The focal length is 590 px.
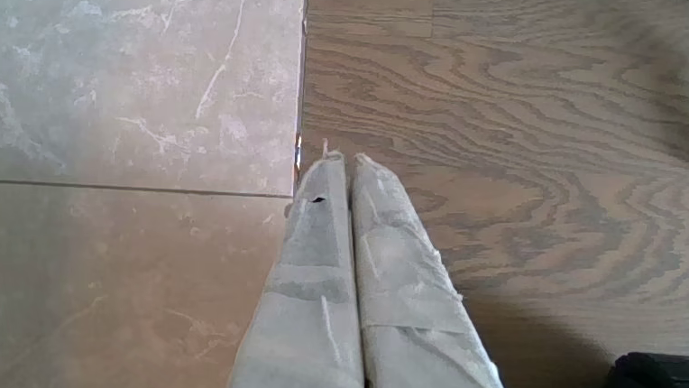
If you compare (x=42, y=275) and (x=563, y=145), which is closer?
(x=42, y=275)

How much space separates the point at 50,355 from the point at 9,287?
0.08 m

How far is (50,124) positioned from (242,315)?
0.28 meters

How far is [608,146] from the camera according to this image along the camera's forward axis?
61.7cm

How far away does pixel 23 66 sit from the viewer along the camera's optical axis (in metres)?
0.57

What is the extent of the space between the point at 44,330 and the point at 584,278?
55.2 centimetres

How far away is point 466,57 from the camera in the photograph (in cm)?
60.8

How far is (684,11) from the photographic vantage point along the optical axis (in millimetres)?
625

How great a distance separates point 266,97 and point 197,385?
30.0 centimetres

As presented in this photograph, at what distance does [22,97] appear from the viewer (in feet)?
1.86

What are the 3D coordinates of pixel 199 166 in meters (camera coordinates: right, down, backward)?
(-0.147, -0.028, -0.581)

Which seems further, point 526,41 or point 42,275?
point 526,41

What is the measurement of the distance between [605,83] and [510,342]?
281 mm

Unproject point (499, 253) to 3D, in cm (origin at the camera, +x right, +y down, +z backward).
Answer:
(15.6, 6.1, -60.6)

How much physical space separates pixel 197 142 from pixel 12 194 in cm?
19.8

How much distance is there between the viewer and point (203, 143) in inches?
22.92

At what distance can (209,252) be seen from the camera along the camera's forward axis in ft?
1.89

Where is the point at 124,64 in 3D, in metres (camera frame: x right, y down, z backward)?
(-0.226, -0.132, -0.578)

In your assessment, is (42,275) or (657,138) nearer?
(42,275)

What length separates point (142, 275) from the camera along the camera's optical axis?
57.0 cm

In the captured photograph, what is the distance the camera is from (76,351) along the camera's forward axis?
1.847 feet
